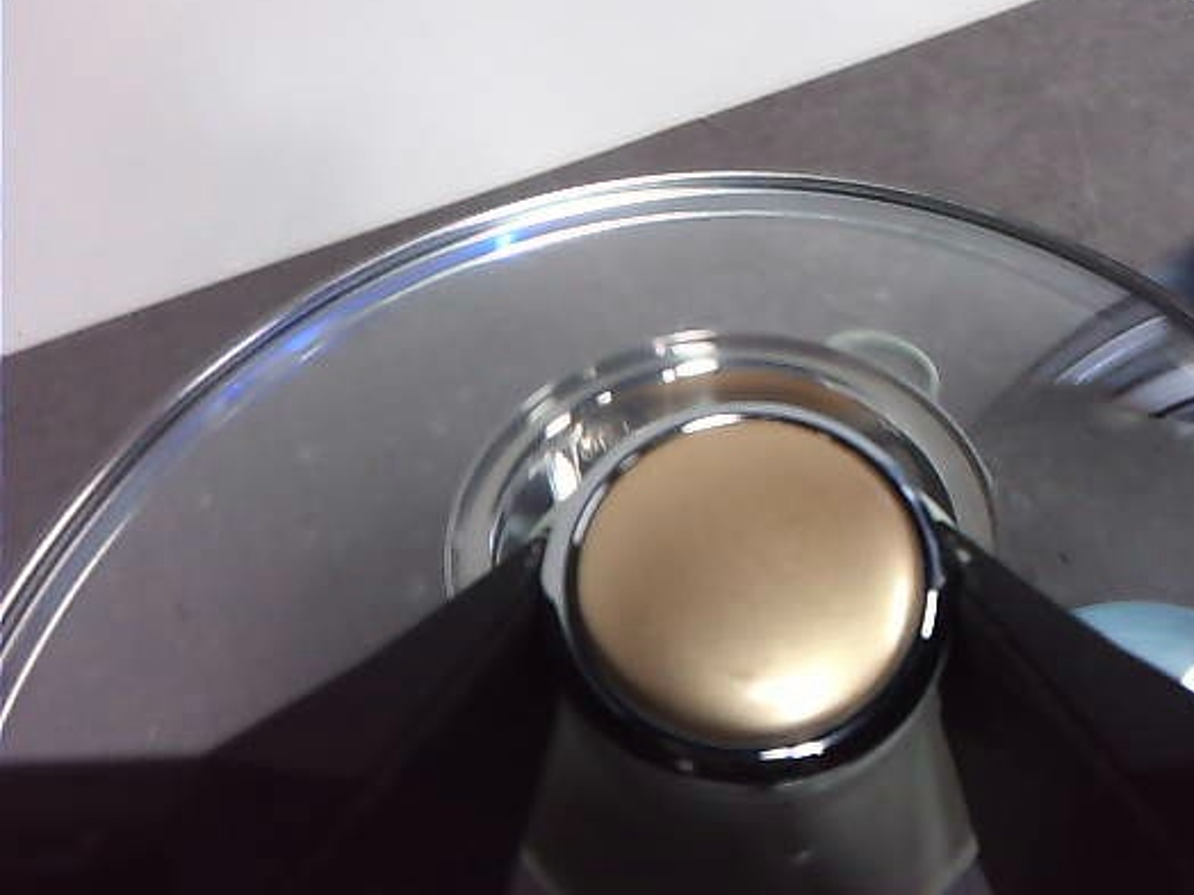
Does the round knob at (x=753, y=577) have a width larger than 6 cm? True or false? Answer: false
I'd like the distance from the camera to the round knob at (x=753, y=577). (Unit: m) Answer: The depth is 0.099 m.
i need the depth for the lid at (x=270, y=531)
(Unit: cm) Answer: About 17.7 cm from the camera.
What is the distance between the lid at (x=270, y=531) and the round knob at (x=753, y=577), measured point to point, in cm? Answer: I get 11.3 cm.
